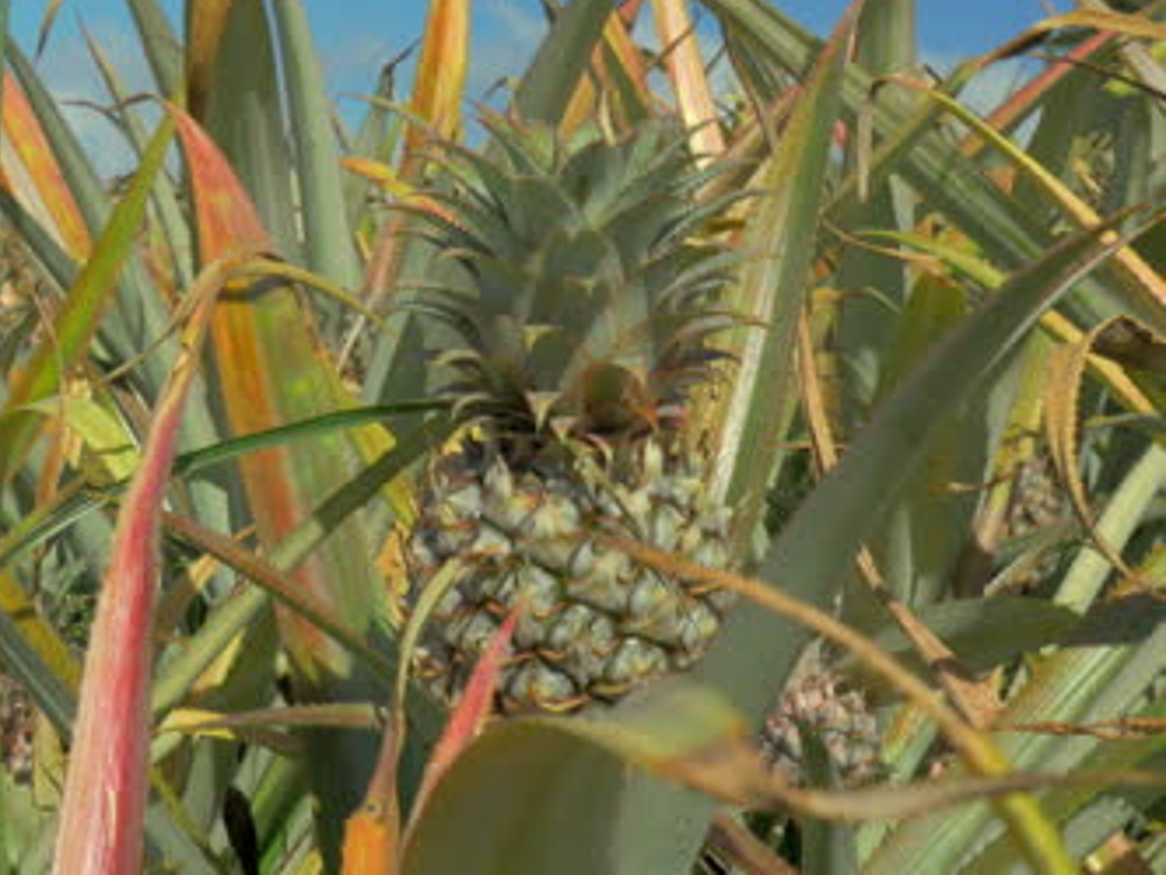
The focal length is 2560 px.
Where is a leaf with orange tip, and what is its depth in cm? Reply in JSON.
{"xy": [299, 470], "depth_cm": 118.7}
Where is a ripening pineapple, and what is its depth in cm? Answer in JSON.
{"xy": [572, 414], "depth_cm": 109.4}
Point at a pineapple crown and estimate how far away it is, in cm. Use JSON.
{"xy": [579, 278], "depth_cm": 108.1}
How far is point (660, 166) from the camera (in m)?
1.08
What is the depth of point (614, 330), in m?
1.10
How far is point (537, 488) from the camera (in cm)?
109.4
